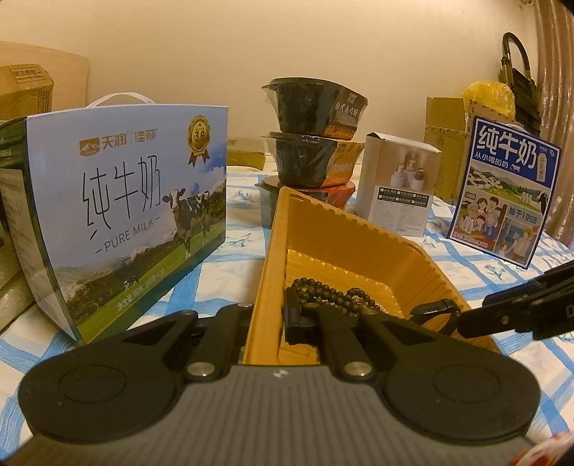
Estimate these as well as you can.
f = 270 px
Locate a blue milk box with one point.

(506,190)

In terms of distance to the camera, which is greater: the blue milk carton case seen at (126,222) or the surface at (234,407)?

blue milk carton case seen at (126,222)

